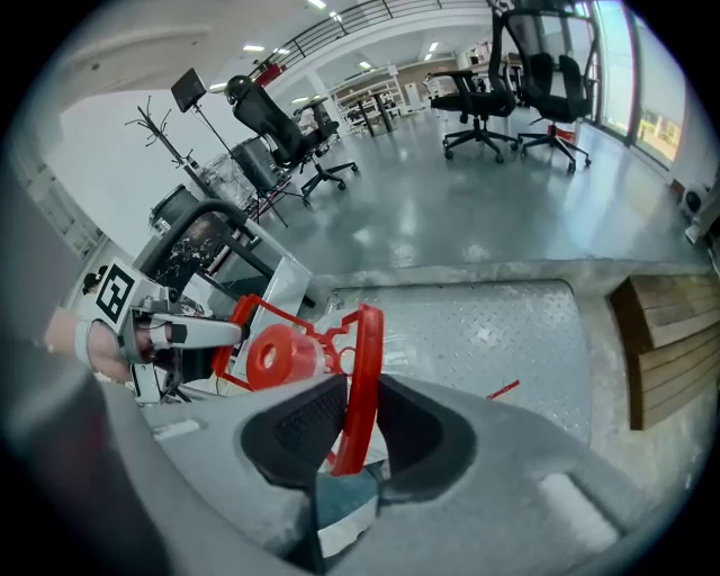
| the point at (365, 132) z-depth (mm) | 3131 |
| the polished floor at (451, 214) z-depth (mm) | 714 |
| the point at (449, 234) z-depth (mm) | 657 |
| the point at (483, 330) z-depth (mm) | 497 |
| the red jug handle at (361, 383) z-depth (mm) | 98 |
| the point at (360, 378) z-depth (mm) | 99 |
